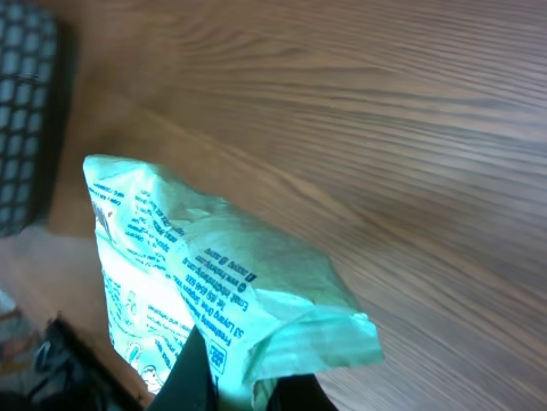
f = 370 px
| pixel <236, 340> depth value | 71 mm |
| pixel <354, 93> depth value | 340 mm |
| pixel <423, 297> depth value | 314 mm |
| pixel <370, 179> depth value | 334 mm |
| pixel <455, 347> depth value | 303 mm |
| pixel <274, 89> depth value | 382 mm |
